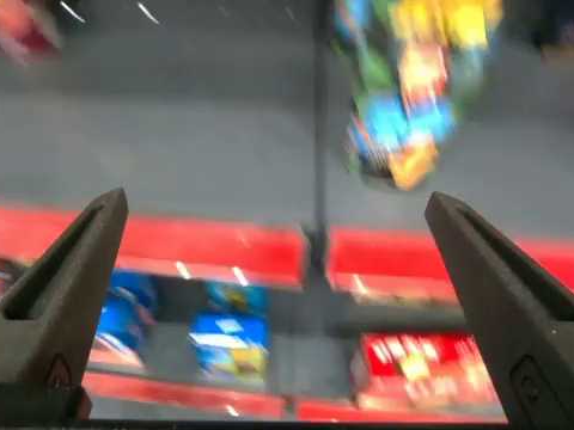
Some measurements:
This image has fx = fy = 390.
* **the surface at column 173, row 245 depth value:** 28.8 centimeters.
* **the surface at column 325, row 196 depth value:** 29.3 centimeters.
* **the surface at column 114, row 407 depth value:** 62.2 centimeters.
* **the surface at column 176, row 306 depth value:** 63.4 centimeters.
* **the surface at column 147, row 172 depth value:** 30.4 centimeters.
